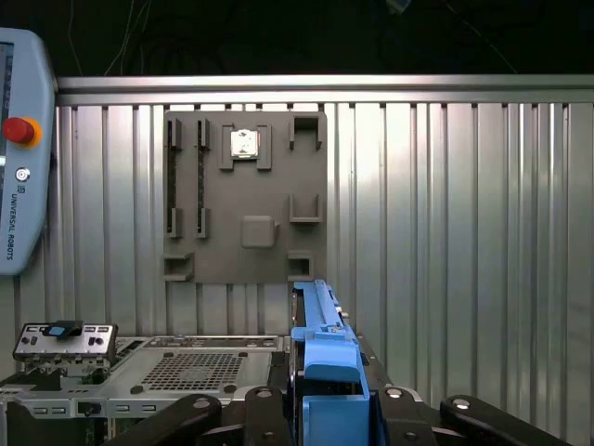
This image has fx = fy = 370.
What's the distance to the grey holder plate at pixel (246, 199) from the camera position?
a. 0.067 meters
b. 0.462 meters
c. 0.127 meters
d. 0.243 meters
b
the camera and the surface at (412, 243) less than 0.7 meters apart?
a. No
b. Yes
b
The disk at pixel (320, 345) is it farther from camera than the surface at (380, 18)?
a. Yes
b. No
b
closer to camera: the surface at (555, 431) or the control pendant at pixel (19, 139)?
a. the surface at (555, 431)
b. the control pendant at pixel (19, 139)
b
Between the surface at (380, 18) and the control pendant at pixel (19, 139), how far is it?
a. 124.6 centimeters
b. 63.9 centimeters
a
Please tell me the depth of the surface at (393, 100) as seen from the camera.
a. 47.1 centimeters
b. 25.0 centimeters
a
